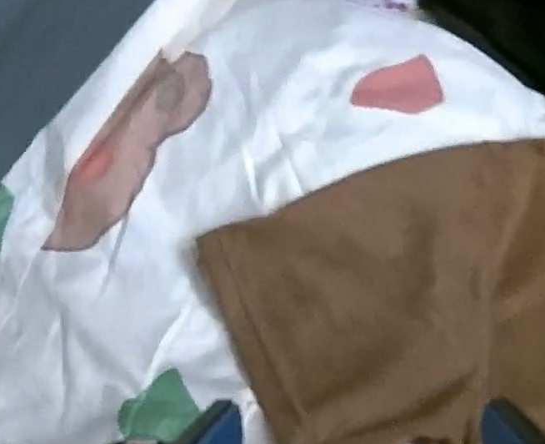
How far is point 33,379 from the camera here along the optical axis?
1.166 feet

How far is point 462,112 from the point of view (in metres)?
0.44

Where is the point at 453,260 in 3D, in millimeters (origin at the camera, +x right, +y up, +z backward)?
(116, -24, -382)

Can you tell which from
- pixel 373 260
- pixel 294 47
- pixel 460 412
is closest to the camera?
pixel 460 412

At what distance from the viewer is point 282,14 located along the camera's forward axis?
0.47 m

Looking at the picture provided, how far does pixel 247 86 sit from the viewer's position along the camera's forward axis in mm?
427

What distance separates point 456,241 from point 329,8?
0.707 feet

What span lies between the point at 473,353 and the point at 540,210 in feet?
0.45

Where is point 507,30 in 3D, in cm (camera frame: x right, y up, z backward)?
(20.2, 17.3, -49.8)

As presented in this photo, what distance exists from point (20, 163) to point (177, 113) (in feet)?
0.39

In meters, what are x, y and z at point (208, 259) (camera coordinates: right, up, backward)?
(-0.040, -0.023, -0.380)

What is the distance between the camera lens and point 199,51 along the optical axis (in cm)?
44.1

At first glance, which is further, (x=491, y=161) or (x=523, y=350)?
(x=491, y=161)

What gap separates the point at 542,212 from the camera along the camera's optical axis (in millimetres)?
423

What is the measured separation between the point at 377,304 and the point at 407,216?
63 mm

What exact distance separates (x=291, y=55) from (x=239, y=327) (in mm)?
201

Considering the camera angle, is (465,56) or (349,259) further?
(465,56)

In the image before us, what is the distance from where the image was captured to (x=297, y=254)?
383 mm

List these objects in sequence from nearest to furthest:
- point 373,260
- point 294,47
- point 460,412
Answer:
1. point 460,412
2. point 373,260
3. point 294,47

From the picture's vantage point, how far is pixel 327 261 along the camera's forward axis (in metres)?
0.38

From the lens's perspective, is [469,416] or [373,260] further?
[373,260]

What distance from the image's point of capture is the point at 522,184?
42.7 centimetres
